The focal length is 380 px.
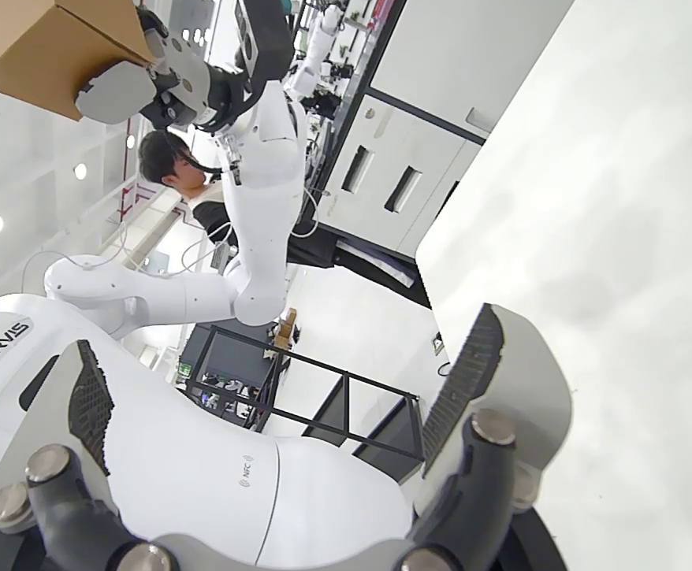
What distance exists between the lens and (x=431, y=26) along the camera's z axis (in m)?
0.813

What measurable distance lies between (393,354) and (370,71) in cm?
210.8

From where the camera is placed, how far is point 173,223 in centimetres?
607.2

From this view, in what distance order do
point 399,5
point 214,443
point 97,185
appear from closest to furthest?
point 214,443, point 399,5, point 97,185

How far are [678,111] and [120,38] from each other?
0.471m

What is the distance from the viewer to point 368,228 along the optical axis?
1122 millimetres

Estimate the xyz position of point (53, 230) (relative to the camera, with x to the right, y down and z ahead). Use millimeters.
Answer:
(-4310, -845, 5023)

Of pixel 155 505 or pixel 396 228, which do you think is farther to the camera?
pixel 396 228

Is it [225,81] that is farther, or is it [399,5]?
[399,5]

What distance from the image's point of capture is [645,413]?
0.976 ft

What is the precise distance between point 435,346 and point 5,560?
231.7cm

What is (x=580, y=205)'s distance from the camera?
44.2cm

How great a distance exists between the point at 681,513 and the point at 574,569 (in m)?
0.094

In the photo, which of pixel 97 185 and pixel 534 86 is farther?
pixel 97 185

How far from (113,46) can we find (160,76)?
6.5cm

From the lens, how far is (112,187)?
6002mm

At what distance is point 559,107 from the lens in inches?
21.18

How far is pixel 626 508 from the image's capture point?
0.278 meters

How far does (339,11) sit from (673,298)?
1.925 metres

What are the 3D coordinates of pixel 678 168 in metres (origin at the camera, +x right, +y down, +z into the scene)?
(0.286, -0.101, 0.348)

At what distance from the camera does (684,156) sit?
34.8 centimetres

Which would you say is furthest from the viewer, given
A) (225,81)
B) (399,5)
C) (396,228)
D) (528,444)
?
(396,228)

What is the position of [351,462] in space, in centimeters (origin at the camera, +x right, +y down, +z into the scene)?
(0.5, 23.3, 48.6)
